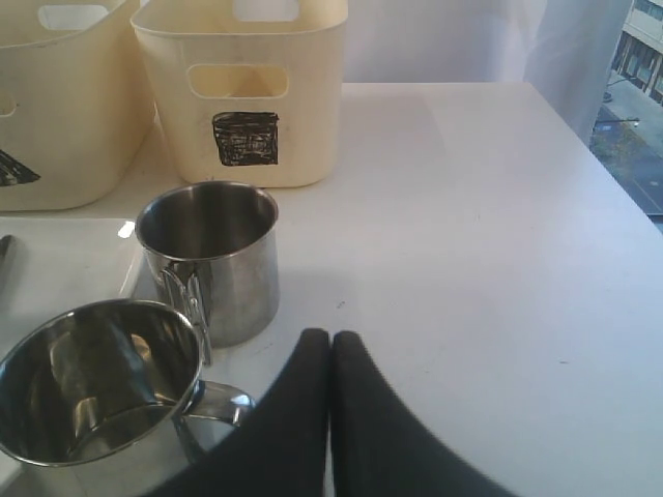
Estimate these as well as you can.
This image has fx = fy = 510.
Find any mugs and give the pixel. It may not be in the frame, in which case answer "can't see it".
column 92, row 382
